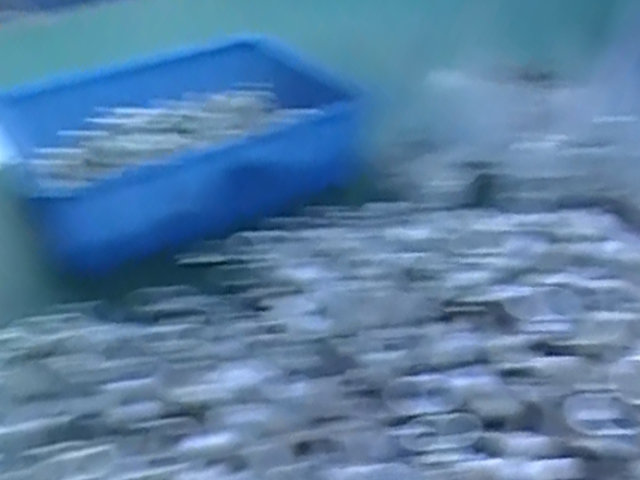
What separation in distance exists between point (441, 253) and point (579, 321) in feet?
0.349

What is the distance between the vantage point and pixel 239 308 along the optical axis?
21.00 inches

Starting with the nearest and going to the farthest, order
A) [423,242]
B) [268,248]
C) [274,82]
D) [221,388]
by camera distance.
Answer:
[221,388] → [423,242] → [268,248] → [274,82]

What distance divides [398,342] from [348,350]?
0.102ft

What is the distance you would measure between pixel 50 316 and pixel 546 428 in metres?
0.341

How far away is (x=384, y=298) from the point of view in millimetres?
482

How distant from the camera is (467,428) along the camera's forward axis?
1.384 feet

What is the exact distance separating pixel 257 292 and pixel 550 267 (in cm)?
20.1

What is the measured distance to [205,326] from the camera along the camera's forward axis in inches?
20.25

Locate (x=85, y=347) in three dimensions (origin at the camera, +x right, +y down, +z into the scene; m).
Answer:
(-0.148, 0.068, 0.480)

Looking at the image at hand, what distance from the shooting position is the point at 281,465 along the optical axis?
0.400 m

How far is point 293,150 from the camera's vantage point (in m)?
0.634

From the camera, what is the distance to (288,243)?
577 mm

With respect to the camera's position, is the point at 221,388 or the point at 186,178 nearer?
the point at 221,388

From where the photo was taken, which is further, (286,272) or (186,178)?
(186,178)

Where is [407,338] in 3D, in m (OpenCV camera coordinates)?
(0.053, 0.060, 0.462)

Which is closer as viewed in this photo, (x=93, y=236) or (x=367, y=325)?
(x=367, y=325)

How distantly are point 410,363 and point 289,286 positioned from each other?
4.53 inches

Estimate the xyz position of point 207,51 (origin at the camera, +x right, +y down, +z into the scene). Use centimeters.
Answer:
(-11.5, -19.2, 77.8)

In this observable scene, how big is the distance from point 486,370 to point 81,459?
231 mm

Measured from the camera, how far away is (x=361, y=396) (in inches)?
17.31

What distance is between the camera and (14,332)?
522mm

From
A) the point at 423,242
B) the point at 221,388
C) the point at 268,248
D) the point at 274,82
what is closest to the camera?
the point at 221,388
